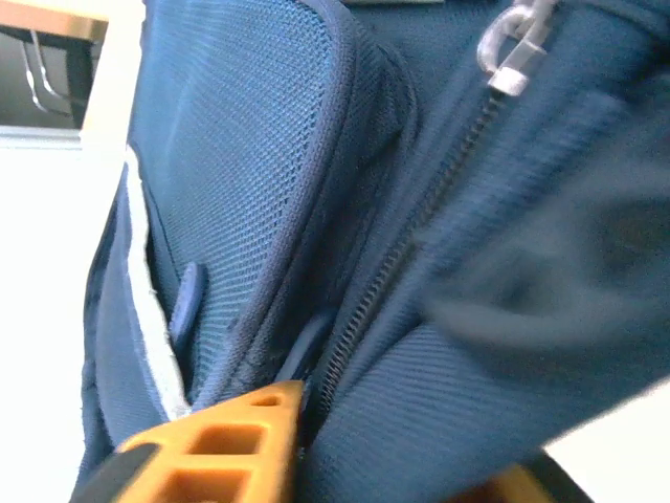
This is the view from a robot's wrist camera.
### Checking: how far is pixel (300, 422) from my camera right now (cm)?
7.7 cm.

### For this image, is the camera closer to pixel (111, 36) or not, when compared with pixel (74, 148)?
Yes.

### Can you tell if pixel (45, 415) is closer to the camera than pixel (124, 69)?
No.

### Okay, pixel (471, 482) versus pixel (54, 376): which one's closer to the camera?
Pixel (471, 482).

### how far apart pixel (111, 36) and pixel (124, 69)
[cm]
6.0 cm.

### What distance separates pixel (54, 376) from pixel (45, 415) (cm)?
5.7 cm.

